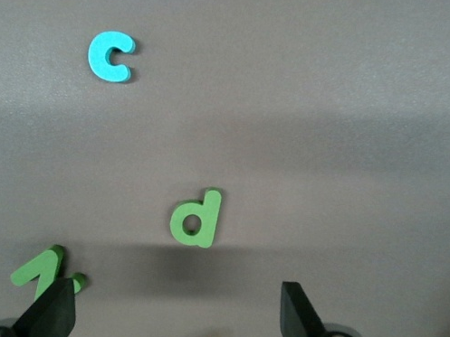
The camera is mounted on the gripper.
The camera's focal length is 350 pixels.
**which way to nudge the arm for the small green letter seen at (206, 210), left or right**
I'm going with right.

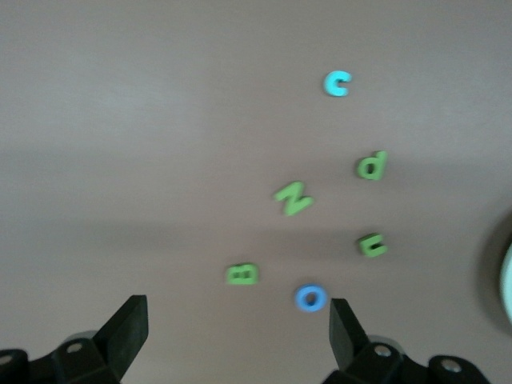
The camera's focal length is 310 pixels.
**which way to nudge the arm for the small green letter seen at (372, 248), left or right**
I'm going with right.

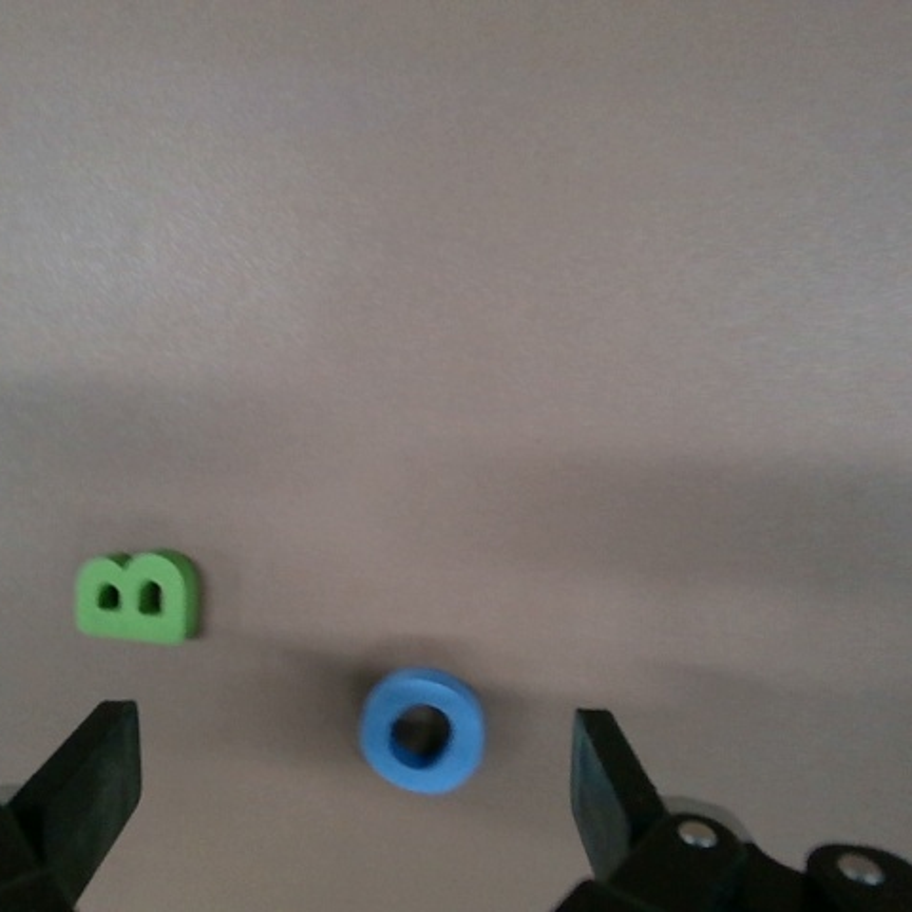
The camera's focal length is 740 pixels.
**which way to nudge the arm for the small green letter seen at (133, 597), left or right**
I'm going with left.

